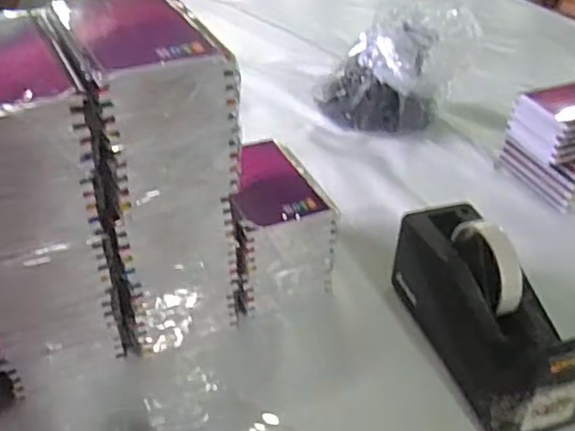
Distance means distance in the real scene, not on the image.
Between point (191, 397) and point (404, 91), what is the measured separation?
0.48m

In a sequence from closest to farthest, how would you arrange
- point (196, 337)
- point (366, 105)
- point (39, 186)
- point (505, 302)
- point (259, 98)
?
1. point (39, 186)
2. point (505, 302)
3. point (196, 337)
4. point (366, 105)
5. point (259, 98)

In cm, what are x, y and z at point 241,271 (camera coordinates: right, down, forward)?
(-4.0, 4.9, 55.0)

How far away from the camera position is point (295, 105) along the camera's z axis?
3.091 feet

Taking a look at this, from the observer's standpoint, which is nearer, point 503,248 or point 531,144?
point 503,248

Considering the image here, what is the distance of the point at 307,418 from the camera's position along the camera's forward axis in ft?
1.70

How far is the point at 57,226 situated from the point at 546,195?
1.900 feet

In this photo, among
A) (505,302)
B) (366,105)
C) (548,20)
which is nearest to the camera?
(505,302)

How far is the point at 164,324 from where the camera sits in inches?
21.03

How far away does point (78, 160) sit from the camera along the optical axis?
1.238 ft

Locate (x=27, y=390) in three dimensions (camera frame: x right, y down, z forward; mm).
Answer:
(-209, 140, 513)

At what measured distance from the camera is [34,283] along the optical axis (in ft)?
1.42

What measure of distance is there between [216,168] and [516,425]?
29.9 cm

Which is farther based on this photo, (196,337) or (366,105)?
(366,105)

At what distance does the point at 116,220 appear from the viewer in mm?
437

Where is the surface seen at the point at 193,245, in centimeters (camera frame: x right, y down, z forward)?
(-7.4, 2.4, 49.3)

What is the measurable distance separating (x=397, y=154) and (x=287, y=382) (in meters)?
0.40

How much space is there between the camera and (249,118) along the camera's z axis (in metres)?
0.93

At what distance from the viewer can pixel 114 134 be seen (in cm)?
39.0

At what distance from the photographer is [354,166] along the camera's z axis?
0.78 m

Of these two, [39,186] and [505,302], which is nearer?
[39,186]

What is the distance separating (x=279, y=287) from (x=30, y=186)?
0.841ft

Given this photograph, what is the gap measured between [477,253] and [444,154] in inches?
13.49
